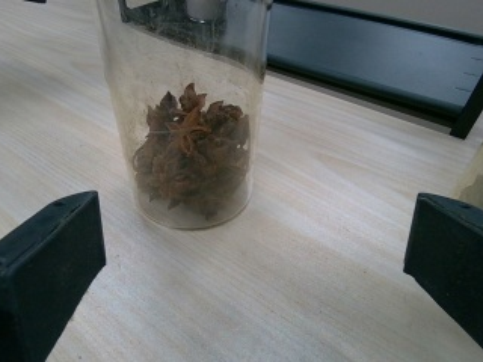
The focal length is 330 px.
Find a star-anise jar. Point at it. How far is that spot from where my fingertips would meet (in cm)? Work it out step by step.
Where the fingertips would meet: at (248, 200), depth: about 11.2 cm
Star-anise jar: at (184, 46), depth: about 10.7 cm
Forward = object depth - fingertip depth = 10.7 - 11.2 = -0.5 cm
Right of the fingertips: about -2.1 cm
Down from the fingertips: about -5.1 cm
Distance = sqrt(forward^2 + right^2 + down^2) = sqrt((-0.5)^2 + (-2.1)^2 + (-5.1)^2) = 5.5 cm
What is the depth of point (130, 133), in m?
0.135
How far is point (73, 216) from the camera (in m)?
0.075
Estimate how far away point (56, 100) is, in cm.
25.3
